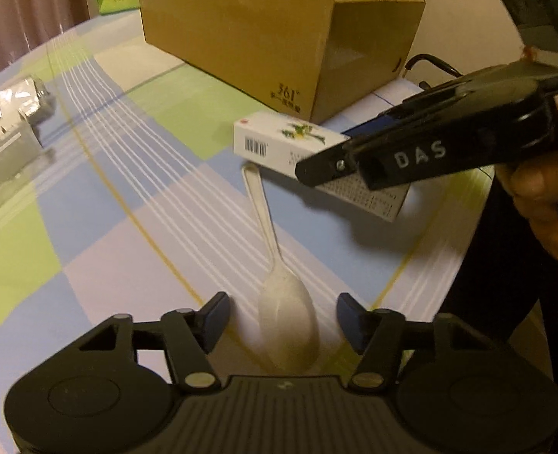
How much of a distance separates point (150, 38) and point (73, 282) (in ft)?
1.214

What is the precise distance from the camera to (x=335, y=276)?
18.6cm

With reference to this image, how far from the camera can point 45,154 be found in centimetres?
22.7

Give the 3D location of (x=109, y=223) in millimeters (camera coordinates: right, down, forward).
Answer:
(-131, -3, 194)

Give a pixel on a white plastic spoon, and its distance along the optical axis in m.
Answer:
[286,318], 0.150 m

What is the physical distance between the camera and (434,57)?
0.515 meters

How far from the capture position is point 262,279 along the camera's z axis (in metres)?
0.182

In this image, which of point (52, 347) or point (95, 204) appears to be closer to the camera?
point (52, 347)

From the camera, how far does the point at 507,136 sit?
6.6 cm

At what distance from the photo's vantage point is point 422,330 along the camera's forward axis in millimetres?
86

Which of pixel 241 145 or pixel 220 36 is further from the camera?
pixel 220 36

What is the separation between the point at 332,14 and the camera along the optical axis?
158mm

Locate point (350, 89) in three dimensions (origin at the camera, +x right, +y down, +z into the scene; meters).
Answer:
(0.072, -0.139, 0.262)

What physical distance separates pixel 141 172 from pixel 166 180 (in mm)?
27

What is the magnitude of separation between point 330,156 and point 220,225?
0.310 feet

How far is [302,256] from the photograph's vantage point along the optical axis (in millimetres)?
193

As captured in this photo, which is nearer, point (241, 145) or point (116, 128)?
point (241, 145)

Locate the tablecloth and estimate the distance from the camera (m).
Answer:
(97, 221), 0.194 m

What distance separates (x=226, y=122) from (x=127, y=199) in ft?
0.388
